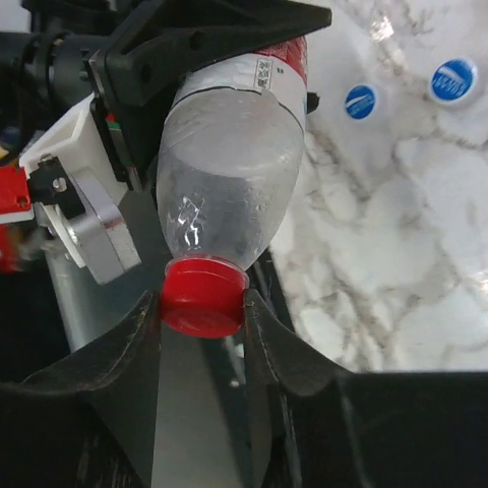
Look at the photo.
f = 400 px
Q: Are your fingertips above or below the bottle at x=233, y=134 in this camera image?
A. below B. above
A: A.
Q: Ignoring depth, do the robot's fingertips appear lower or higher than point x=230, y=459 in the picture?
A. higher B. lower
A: A.
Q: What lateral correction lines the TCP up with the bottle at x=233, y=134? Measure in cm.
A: right: 1.2cm
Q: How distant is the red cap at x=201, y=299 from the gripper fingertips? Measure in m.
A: 0.015m
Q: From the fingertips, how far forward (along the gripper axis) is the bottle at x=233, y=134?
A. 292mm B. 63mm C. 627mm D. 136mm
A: B.
